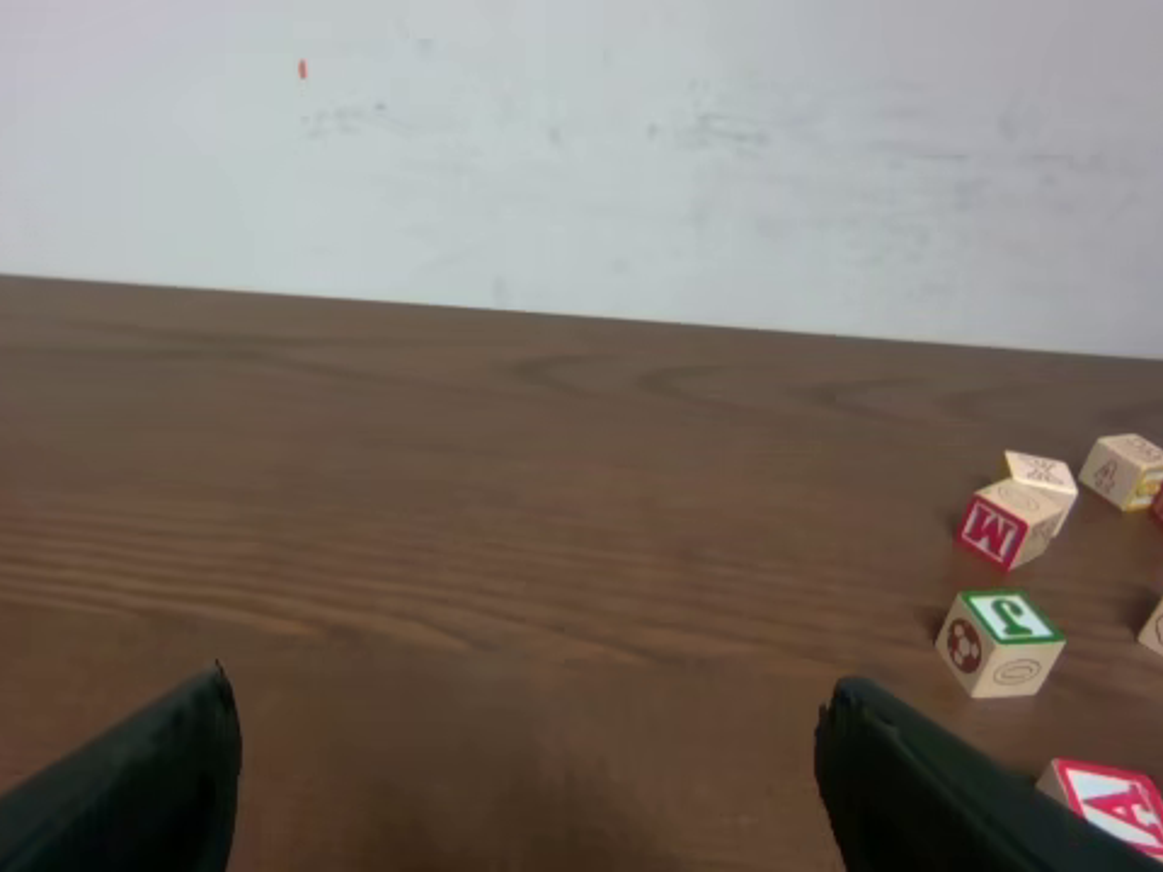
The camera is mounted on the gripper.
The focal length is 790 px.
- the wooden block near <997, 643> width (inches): 1.7
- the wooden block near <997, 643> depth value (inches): 11.6
